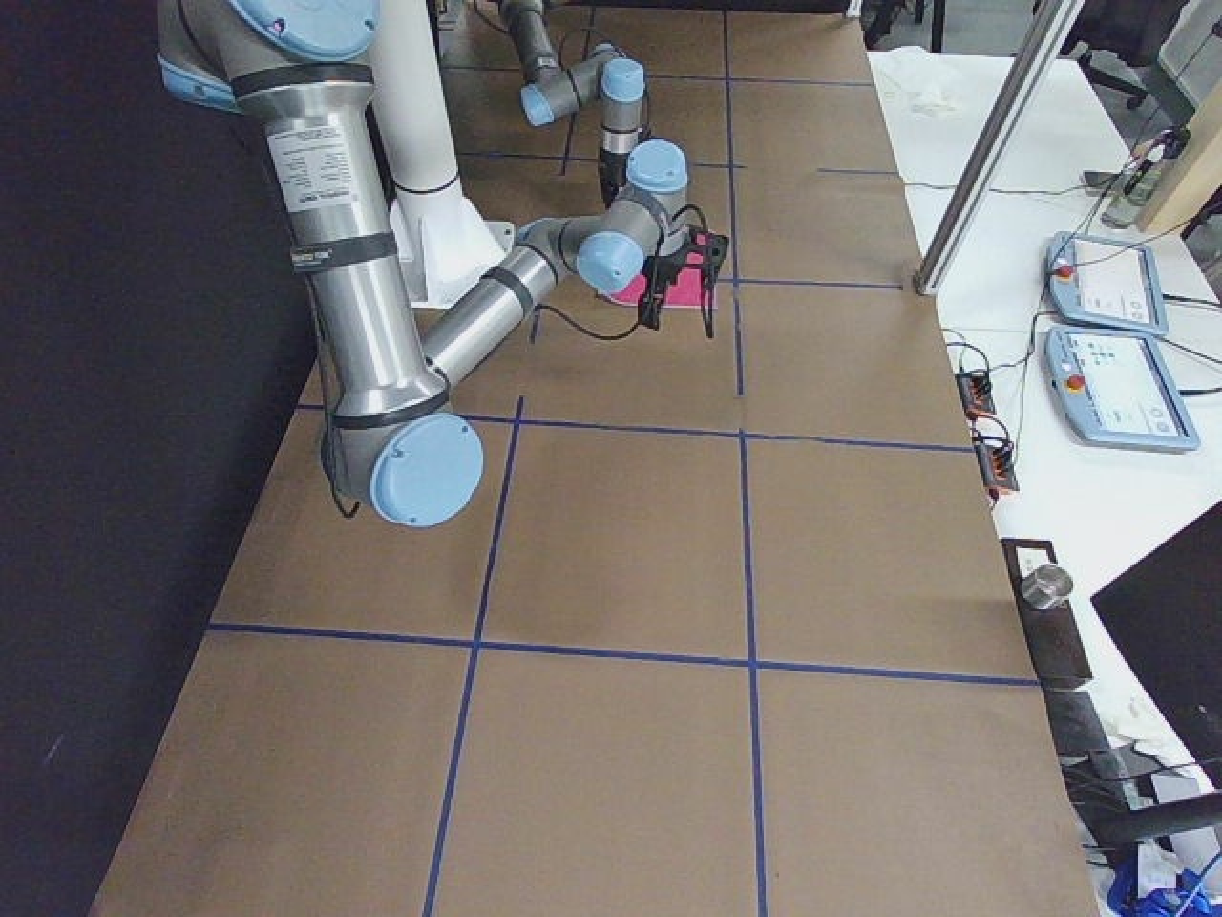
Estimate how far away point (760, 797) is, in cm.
90.9
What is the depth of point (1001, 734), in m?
0.950
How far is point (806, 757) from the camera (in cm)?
93.6
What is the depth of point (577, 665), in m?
1.006
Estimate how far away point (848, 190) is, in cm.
164.0
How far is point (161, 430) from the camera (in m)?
1.020
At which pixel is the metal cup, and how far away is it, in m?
(1049, 585), 1.096 m
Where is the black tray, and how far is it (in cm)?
(1053, 644), 106.1 cm
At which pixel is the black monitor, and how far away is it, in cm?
(1163, 618), 89.0 cm
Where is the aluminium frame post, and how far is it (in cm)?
(1045, 35), 102.3 cm
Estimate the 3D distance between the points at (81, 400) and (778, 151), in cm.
152.9
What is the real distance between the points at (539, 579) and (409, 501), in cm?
45.2
